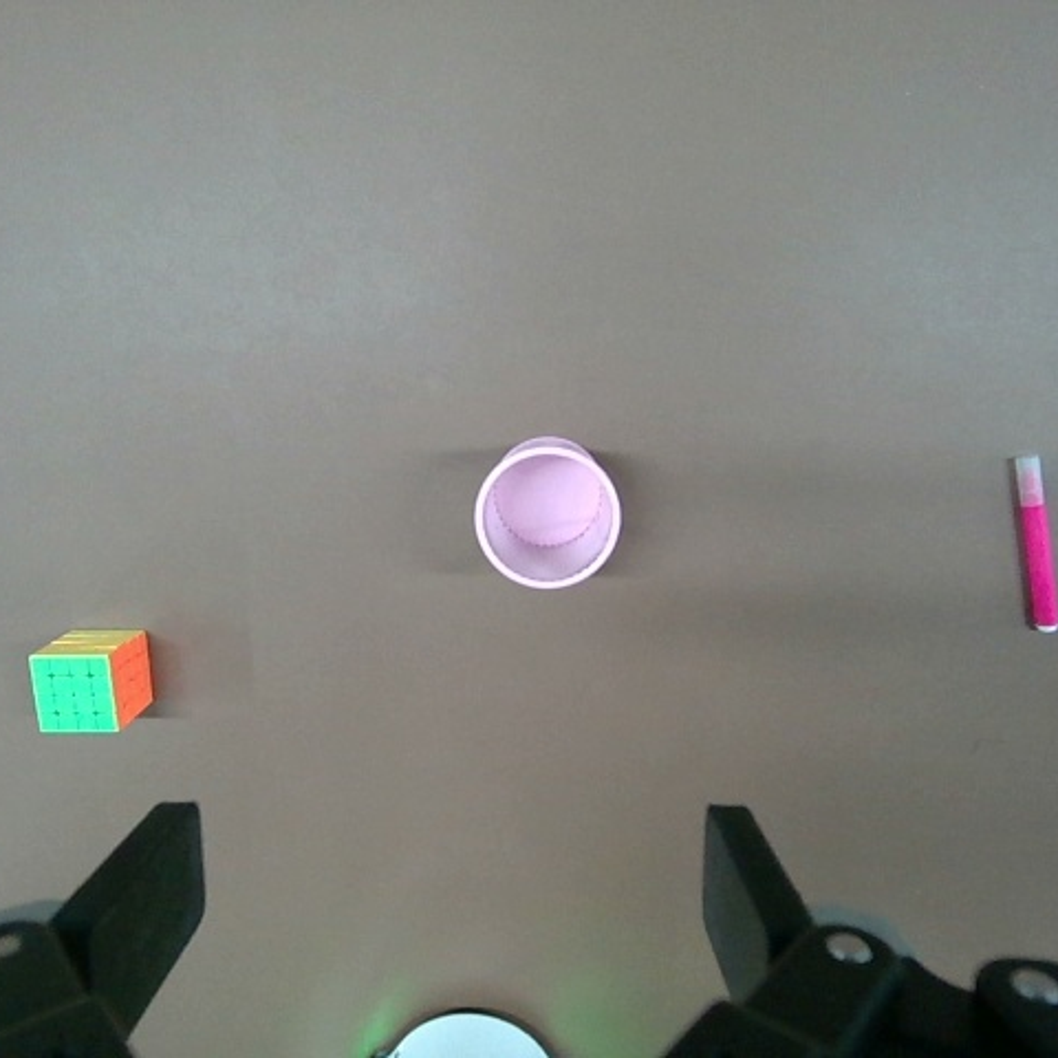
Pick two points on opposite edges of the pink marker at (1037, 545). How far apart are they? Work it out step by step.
Physical size ~ 12.8 cm
Edge pixels: (1027, 458), (1048, 630)
Size in the image = sqrt((1048 - 1027)**2 + (630 - 458)**2) = 173 px
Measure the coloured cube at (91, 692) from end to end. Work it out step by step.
Physical size ~ 7.7 cm
Edge pixels: (88, 630), (93, 729)
Size in the image = sqrt((93 - 88)**2 + (729 - 630)**2) = 99 px
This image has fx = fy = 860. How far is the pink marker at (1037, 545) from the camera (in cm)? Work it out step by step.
Distance = focal length * physical size / size in the image = 860 * 12.8 / 173 = 63.6 cm
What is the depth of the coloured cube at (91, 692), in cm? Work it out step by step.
Distance = focal length * physical size / size in the image = 860 * 7.7 / 99 = 66.9 cm
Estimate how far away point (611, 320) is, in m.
0.599
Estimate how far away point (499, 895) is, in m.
0.696
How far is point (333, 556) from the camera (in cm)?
64.4
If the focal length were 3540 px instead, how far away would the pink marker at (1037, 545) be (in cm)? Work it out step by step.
Distance = focal length * physical size / size in the image = 3540 * 12.8 / 173 = 261.9 cm
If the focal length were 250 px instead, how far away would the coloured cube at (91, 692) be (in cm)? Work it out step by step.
Distance = focal length * physical size / size in the image = 250 * 7.7 / 99 = 19.4 cm
